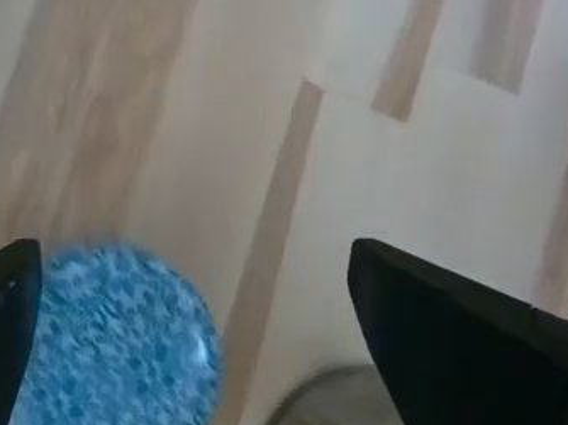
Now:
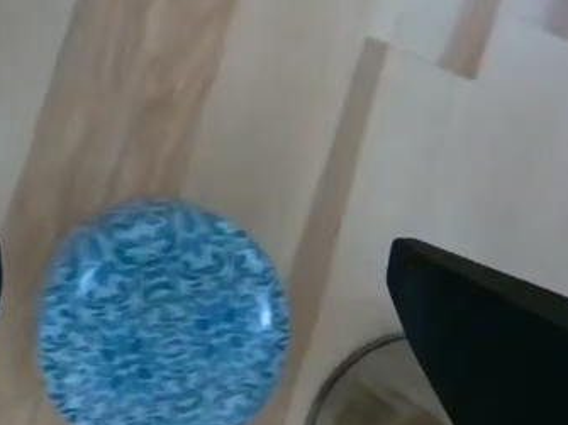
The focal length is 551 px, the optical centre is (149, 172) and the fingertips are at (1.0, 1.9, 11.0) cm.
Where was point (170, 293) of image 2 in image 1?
[102, 333]
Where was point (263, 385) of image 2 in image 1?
[196, 423]
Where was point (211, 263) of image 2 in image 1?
[143, 302]
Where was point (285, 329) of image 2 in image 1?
[217, 367]
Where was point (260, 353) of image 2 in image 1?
[193, 390]
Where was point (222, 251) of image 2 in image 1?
[155, 290]
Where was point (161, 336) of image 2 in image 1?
[94, 375]
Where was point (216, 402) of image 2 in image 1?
out of view
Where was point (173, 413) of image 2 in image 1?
out of view
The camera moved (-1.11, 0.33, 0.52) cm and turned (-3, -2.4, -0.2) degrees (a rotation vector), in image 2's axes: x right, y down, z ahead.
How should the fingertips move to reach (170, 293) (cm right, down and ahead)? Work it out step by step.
Same point in image 1: (102, 333)
Lens distortion: small
With the camera's turn undone = (102, 333) rotated by (3, 2.4, 0.2) degrees = (125, 302)
Parallax in x = 125 − 170 = -45 px
Pixels from centre = 125 − 149 = -24 px
Depth = (focal length × move right − pixels from centre × move ahead) / parallax = (551 × (-1.11) − (-24) × 0.52) / (-45) = (-611.61 − (-12.48)) / (-45) = -599.13 / (-45) = 13.3 cm
Right of the camera = (x − centre x) × depth / focal length = (170 − 149) × 13.3 / 551 = 0.5 cm
Down from the camera = (y − centre y) × depth / focal length = (293 − 172) × 13.3 / 551 = 2.9 cm
From the fingertips = (right, down, depth) − fingertips = (0.5, 2.9, 13.3) − (1.0, 1.9, 11.0) = (-0.5, 1.0, 2.3) cm
Would the fingertips close on that exact spot? no
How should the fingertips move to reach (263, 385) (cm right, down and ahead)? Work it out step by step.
Same point in image 1: (196, 423)
Lens distortion: small
With the camera's turn undone = (196, 423) rotated by (3, 2.4, 0.2) degrees = (217, 390)
Parallax in x = 217 − 263 = -46 px
Pixels from centre = 217 − 149 = 68 px
Depth = (focal length × move right − pixels from centre × move ahead) / parallax = (551 × (-1.11) − 68 × 0.52) / (-46) = (-611.61 − 35.36) / (-46) = -646.97 / (-46) = 14.1 cm
Right of the camera = (x − centre x) × depth / focal length = (263 − 149) × 14.1 / 551 = 2.9 cm
Down from the camera = (y − centre y) × depth / focal length = (385 − 172) × 14.1 / 551 = 5.5 cm
From the fingertips = (right, down, depth) − fingertips = (2.9, 5.5, 14.1) − (1.0, 1.9, 11.0) = (1.9, 3.6, 3.1) cm
Would the fingertips close on that exact spot? no
